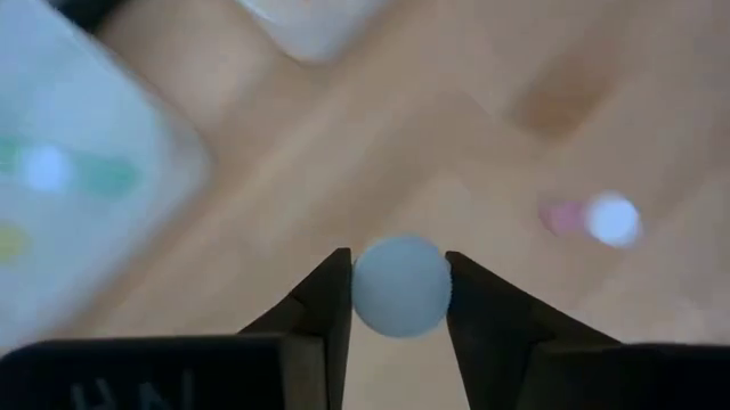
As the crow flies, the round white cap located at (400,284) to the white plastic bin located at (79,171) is 0.27 metres.
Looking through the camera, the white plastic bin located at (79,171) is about 0.25 metres away.
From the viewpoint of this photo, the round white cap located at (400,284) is 0.09 metres away.
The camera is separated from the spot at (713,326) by 0.26 metres.
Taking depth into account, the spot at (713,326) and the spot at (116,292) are 0.43 metres apart.
